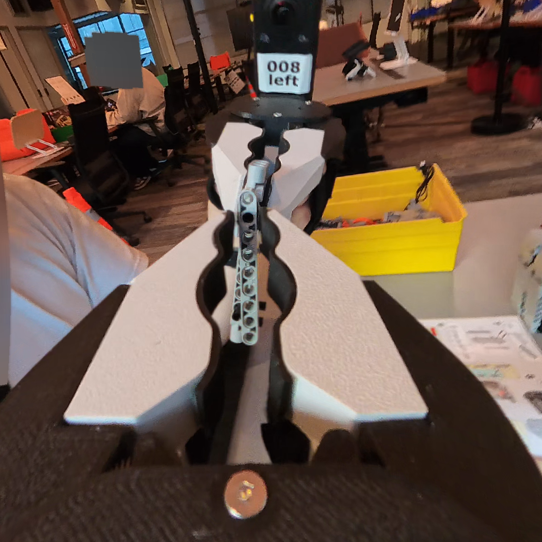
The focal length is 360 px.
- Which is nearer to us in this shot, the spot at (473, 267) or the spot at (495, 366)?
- the spot at (495, 366)
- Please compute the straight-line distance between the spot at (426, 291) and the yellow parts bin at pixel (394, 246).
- ~0.081 m
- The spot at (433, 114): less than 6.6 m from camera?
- yes
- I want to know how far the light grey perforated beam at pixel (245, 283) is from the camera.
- ~0.154 m
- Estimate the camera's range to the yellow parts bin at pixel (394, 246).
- ~0.565 m
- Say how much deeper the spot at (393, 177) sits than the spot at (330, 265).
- ~0.598 m
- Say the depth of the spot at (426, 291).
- ~0.557 m
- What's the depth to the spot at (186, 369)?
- ~0.073 m
